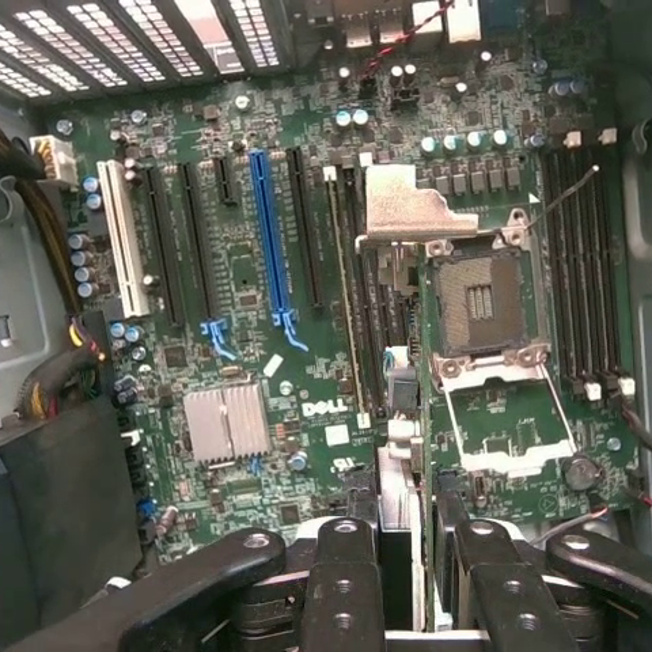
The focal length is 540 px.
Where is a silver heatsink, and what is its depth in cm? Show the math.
Position in the image: (226, 419)
Opposite edges: (189, 430), (265, 415)
Apparent size = √((265 - 189)² + (430 - 415)²) = 77 px
Physical size ≈ 4.4 cm
Depth = focal length × physical size / apparent size = 540 × 4.4 / 77 = 30.9 cm
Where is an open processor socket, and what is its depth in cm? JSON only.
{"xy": [482, 304], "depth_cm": 31.6}
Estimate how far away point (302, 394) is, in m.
0.319
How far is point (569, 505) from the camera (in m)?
0.335
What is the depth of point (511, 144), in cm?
30.7
